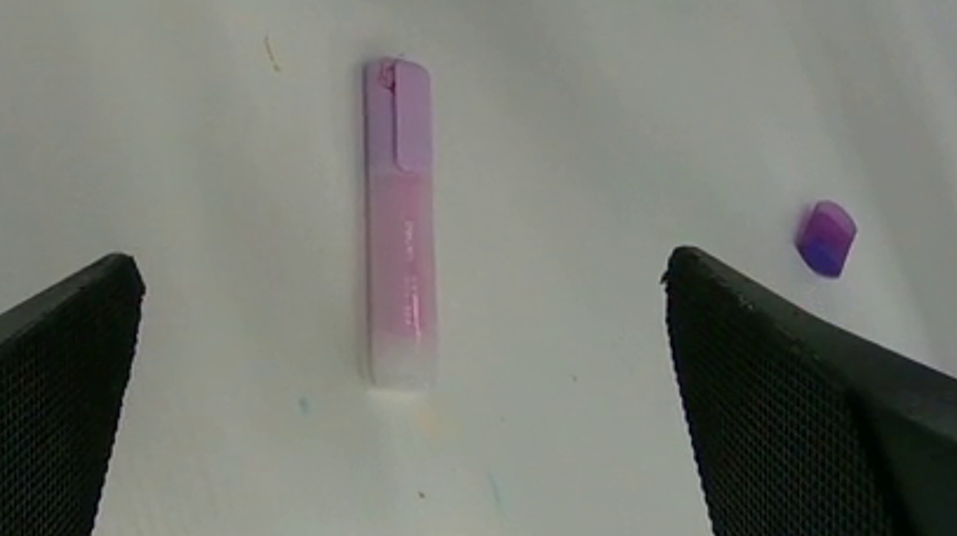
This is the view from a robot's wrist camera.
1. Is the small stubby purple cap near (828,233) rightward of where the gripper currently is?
Yes
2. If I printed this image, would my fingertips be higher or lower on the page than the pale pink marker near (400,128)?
In the image, the fingertips appear lower than the pale pink marker near (400,128).
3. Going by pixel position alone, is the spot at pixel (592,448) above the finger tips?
No.
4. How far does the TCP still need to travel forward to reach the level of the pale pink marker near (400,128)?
I'd say 5.3 in.
